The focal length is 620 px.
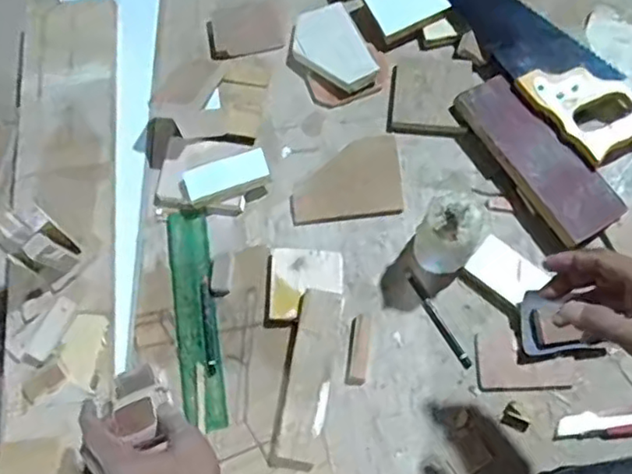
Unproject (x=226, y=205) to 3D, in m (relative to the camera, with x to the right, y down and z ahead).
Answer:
(-0.105, -0.037, 0.734)

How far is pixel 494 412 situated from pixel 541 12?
0.481 m

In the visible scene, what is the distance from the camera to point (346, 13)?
2.573ft

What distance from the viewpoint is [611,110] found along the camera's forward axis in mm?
719

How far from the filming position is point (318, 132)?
759 millimetres

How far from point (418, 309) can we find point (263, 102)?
0.322 meters

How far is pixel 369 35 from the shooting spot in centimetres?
81.1

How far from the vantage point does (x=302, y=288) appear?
68.9 centimetres

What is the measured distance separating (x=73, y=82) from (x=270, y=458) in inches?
19.76

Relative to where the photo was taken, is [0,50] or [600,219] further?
[0,50]

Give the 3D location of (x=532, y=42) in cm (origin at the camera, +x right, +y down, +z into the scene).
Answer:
(26.4, -23.7, 73.6)

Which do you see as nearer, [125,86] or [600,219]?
[600,219]

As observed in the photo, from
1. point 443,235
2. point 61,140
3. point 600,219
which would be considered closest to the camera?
point 443,235

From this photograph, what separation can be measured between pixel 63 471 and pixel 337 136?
0.472 metres

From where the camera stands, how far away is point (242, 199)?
2.417 feet

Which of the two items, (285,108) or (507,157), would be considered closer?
(507,157)

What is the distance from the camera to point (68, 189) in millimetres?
727

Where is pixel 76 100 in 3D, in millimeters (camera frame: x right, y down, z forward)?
(-286, -163, 761)

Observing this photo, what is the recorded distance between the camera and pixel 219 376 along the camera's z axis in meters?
0.683

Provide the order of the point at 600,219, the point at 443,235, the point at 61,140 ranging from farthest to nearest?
the point at 61,140, the point at 600,219, the point at 443,235

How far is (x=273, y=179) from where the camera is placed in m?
0.742

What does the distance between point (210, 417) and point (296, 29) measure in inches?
18.78

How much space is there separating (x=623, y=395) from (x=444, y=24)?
0.484 metres
